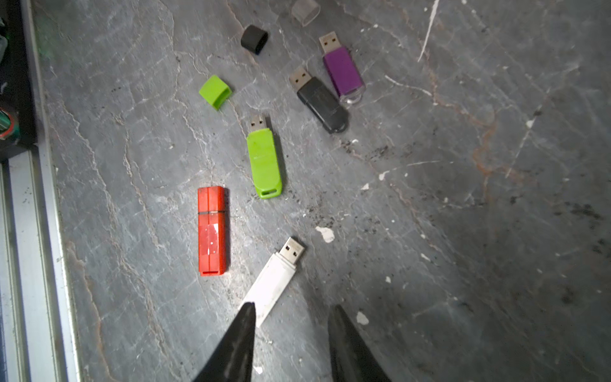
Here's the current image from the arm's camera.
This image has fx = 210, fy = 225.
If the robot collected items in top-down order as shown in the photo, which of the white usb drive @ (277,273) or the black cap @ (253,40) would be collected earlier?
the black cap
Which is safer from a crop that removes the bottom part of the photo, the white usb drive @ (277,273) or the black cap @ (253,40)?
the black cap
